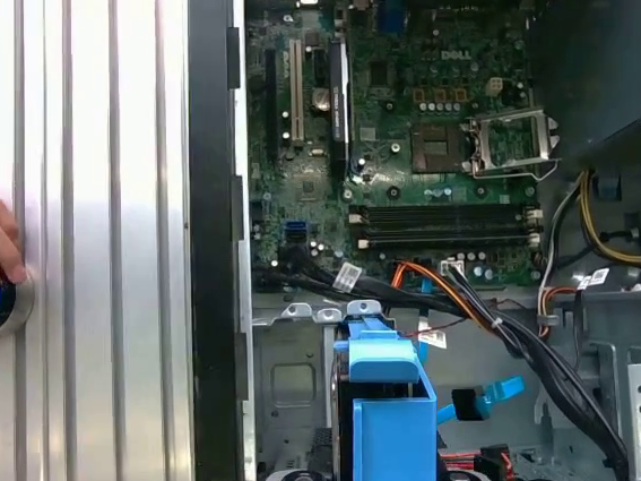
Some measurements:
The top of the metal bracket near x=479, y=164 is 4 cm above the tabletop.
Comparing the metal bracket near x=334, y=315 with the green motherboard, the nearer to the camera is the metal bracket.
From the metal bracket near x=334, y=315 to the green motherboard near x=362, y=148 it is 20 cm.
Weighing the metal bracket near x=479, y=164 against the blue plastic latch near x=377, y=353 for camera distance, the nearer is the blue plastic latch.
